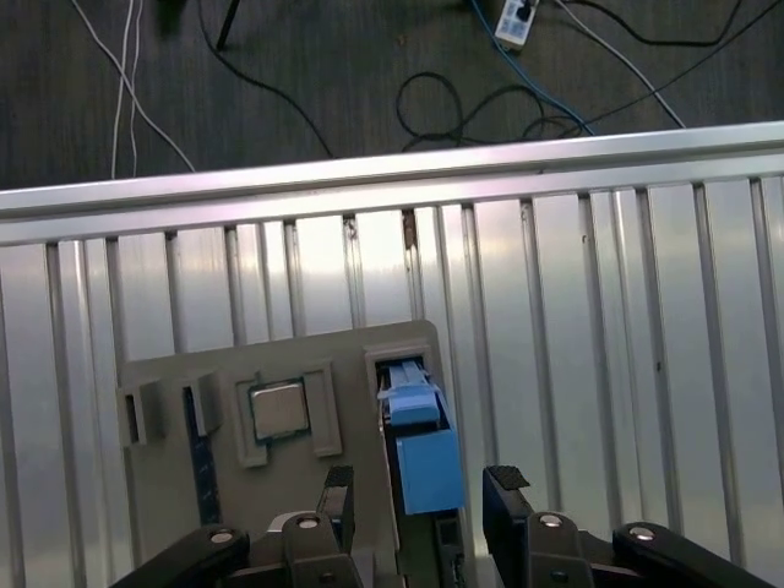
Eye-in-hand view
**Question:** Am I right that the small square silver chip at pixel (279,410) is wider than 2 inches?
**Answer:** No

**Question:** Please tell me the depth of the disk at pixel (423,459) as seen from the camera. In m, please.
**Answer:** About 0.164 metres from the camera.

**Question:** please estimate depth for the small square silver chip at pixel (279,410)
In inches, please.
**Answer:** Roughly 12.0 inches.

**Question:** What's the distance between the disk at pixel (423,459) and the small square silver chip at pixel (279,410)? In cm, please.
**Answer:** ~16.3 centimetres

